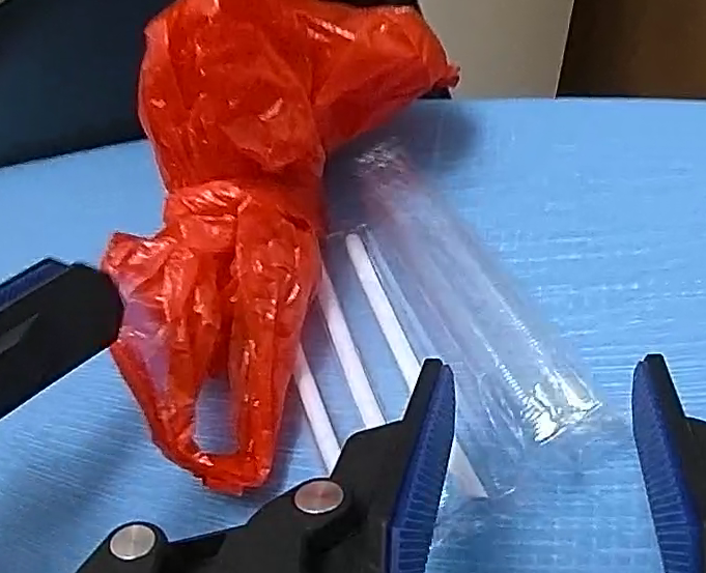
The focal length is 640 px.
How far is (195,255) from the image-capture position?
0.160 m

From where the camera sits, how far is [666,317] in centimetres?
13.6

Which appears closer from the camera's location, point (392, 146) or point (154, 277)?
point (154, 277)

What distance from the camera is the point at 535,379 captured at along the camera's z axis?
0.462 ft

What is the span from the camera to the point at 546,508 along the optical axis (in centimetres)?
12.5

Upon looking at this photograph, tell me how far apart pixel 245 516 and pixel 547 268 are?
0.101m

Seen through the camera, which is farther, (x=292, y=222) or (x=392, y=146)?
(x=392, y=146)

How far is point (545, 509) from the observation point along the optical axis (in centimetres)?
12.5

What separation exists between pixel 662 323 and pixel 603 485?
42 millimetres

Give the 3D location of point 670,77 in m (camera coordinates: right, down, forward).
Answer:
(0.342, -0.232, 0.611)

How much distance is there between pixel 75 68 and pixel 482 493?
0.788 feet

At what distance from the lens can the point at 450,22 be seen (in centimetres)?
22.2

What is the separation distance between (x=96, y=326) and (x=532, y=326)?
10.1 cm

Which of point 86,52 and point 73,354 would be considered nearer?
point 73,354

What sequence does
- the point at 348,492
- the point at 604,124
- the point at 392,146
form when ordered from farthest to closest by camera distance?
the point at 392,146 → the point at 604,124 → the point at 348,492

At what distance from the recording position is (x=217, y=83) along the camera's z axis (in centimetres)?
15.6

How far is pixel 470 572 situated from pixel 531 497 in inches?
0.83

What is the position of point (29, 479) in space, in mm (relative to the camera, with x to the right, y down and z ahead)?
(-117, 67, 195)

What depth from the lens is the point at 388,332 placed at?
0.165 m

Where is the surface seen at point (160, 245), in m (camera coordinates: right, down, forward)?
(-0.051, -0.010, 0.162)

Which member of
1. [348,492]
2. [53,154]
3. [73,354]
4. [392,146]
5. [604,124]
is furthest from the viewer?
[53,154]

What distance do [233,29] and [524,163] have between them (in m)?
0.092

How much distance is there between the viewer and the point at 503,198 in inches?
6.91
